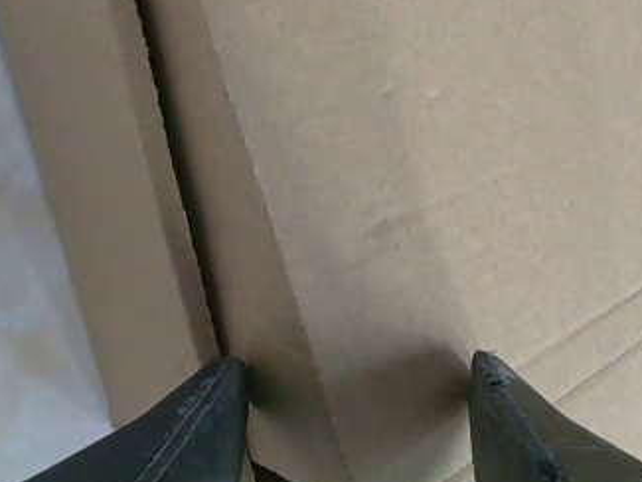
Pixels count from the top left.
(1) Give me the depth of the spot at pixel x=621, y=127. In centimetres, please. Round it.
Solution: 18
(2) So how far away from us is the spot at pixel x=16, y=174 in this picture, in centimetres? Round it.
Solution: 18
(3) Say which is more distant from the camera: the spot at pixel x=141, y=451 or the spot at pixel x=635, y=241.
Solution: spot at pixel x=635, y=241
